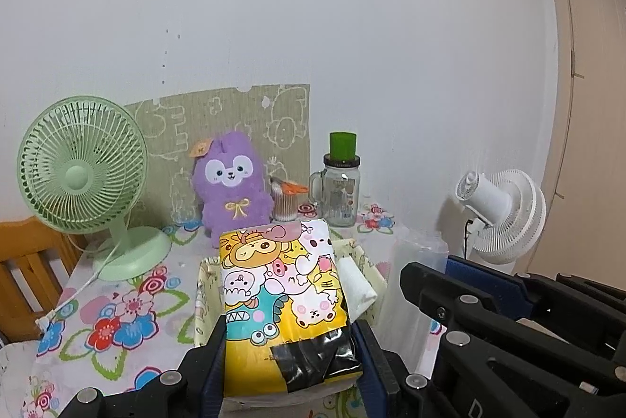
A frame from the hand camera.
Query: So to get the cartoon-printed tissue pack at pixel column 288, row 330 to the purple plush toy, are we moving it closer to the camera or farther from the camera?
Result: farther
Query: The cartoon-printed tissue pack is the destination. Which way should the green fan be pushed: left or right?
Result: right
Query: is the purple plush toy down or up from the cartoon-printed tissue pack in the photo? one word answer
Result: up
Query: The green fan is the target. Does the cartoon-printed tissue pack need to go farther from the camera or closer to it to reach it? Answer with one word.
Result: farther
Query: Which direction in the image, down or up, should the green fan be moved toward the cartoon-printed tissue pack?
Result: down
